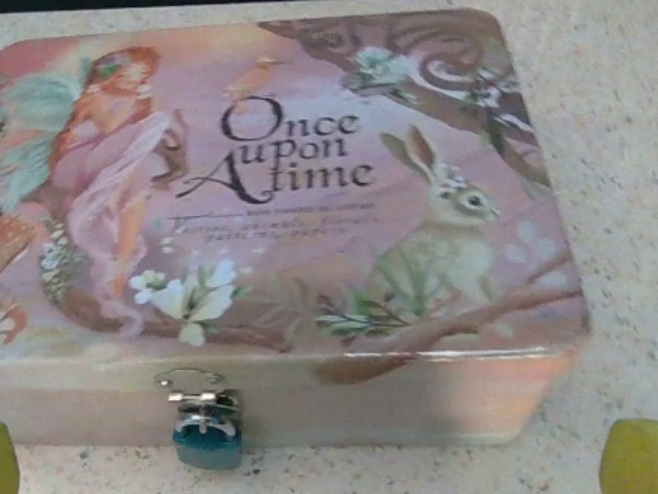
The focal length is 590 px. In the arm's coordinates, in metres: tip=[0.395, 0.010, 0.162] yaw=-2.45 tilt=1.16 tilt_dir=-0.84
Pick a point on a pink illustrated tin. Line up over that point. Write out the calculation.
Pink illustrated tin: pixel (273, 231)
Spot straight below the gripper: below the picture
Error right in the picture ≈ -0.016 m
Error up in the picture ≈ 0.099 m
Picture right, in the arm's axes = (cos(yaw), sin(yaw)) = (cos(-2.45), sin(-2.45)) = (-0.770, -0.638)
Picture up, in the arm's axes = (-sin(yaw), cos(yaw)) = (0.638, -0.770)
Move = error right × picture right + error up × picture up = -0.016 × (-0.770, -0.638) + 0.099 × (0.638, -0.770) = (0.075, -0.066) m
Goal = tip + move = (0.395, 0.010) + (0.075, -0.066) = (0.470, -0.056) m
Length of the move = √(0.075² + (-0.066)²) = 0.100 m
Lined up before moving (within 0.02 m)? 0.100 ≥ 0.02, so no
